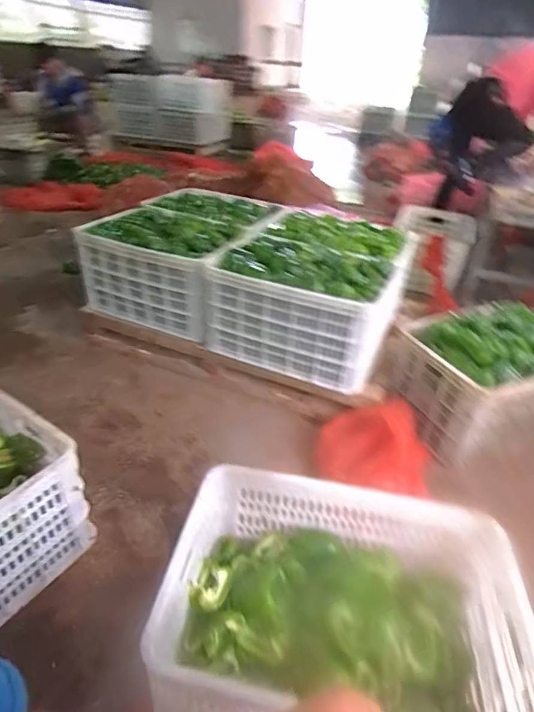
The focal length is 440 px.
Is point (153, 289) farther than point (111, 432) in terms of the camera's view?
Yes

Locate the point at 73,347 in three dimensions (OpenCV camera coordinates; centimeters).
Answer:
(-68.1, -2.9, 157.0)

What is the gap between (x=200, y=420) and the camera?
1.37 meters

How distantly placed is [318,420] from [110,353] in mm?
755

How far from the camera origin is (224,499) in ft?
2.87

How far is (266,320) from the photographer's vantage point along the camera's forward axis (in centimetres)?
125.6

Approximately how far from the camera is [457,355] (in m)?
1.20

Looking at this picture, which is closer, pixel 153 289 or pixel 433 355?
pixel 433 355

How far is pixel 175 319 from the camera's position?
1421 mm

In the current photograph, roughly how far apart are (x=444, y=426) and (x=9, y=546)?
3.414 feet

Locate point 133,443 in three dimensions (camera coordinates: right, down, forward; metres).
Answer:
(-0.368, 0.241, 1.223)

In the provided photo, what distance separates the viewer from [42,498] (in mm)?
810

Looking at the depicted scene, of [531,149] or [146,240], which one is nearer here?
[146,240]

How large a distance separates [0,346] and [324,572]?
139.3cm

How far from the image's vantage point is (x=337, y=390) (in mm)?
1299

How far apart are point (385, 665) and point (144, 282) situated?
1.14 metres

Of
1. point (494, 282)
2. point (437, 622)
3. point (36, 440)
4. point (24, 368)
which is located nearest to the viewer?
point (437, 622)

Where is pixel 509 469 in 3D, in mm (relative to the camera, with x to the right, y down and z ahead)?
(713, 333, 1306)

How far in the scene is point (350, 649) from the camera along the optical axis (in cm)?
65.8

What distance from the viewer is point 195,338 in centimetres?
140.8

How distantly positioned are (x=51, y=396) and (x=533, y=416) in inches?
55.03

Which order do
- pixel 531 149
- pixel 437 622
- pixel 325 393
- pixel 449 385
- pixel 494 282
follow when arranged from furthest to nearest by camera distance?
1. pixel 531 149
2. pixel 494 282
3. pixel 325 393
4. pixel 449 385
5. pixel 437 622

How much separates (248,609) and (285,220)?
1252 mm
